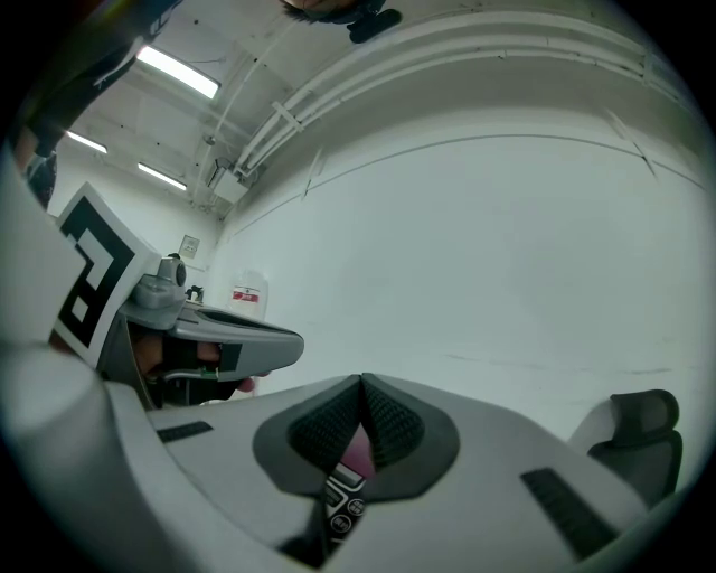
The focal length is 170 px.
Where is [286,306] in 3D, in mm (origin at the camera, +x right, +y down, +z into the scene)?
(-503, 116, 1097)

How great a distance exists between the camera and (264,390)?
1035 millimetres

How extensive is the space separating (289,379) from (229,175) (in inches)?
126.21

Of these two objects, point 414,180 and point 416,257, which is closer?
point 416,257

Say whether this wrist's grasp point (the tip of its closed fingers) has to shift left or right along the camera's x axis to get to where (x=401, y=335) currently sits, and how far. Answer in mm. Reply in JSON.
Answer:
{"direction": "right", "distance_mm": 165}

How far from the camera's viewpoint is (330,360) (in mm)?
782

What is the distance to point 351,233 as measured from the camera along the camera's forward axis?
932mm

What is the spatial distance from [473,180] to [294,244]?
122.6 cm

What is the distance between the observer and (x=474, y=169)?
2.019 ft

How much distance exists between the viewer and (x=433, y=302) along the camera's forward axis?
1.976ft

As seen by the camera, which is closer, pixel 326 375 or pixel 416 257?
pixel 416 257

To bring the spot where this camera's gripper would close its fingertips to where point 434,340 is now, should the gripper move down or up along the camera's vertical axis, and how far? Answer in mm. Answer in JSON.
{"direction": "down", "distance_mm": 132}

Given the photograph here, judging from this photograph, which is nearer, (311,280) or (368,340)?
(368,340)

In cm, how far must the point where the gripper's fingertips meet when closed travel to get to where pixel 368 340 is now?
62.3

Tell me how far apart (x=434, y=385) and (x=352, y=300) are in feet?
1.643

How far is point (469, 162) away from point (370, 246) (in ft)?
2.208

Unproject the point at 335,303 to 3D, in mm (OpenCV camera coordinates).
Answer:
(-131, 76, 862)

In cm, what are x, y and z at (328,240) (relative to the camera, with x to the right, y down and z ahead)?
(-20.3, -31.0, 103.1)

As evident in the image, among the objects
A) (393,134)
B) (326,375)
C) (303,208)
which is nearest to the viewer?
(326,375)

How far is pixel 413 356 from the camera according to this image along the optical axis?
1.925 ft

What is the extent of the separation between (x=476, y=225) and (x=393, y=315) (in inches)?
19.59

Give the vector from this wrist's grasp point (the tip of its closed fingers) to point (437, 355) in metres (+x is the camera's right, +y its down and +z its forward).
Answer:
(0.280, 0.180, 0.435)

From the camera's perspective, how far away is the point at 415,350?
589mm

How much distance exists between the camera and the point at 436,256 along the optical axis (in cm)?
63.7

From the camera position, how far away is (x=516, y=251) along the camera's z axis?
0.470 metres

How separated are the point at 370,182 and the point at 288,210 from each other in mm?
967

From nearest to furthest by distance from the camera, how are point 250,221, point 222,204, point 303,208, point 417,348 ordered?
point 417,348 < point 303,208 < point 250,221 < point 222,204
